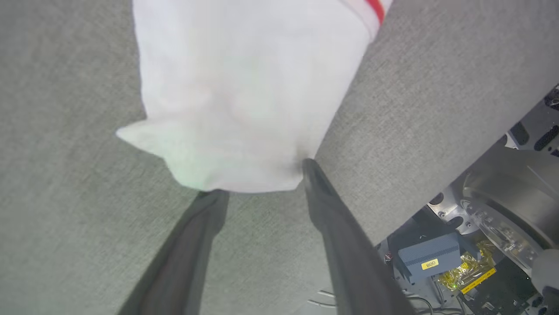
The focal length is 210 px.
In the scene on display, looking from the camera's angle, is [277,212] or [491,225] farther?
[491,225]

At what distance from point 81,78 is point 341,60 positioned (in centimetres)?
12.1

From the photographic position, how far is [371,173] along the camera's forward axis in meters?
0.127

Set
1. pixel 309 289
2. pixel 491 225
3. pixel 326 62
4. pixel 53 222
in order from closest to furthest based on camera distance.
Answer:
1. pixel 326 62
2. pixel 53 222
3. pixel 309 289
4. pixel 491 225

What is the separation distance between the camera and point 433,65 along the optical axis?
0.356 feet

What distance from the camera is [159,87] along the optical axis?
9.9 cm

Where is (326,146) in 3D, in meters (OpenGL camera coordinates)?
(0.026, 0.002, -0.117)

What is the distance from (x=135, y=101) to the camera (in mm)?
101

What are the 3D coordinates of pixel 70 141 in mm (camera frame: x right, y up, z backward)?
(-106, 5, -104)

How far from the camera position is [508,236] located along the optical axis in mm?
307

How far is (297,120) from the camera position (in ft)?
0.353

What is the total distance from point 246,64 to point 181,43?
0.030 meters

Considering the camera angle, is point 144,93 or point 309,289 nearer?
point 144,93

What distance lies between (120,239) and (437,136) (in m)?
0.198

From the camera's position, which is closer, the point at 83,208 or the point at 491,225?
the point at 83,208

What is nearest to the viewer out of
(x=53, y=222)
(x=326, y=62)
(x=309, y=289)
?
(x=326, y=62)

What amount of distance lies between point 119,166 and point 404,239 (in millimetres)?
493

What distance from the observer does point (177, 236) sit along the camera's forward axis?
0.067 meters

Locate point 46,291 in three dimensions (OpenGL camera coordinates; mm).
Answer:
(-160, -98, -134)

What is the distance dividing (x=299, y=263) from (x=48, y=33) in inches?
7.32

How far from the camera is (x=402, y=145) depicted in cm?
12.3

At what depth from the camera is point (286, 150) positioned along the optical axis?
0.366 feet

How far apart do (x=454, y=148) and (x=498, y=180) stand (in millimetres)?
274
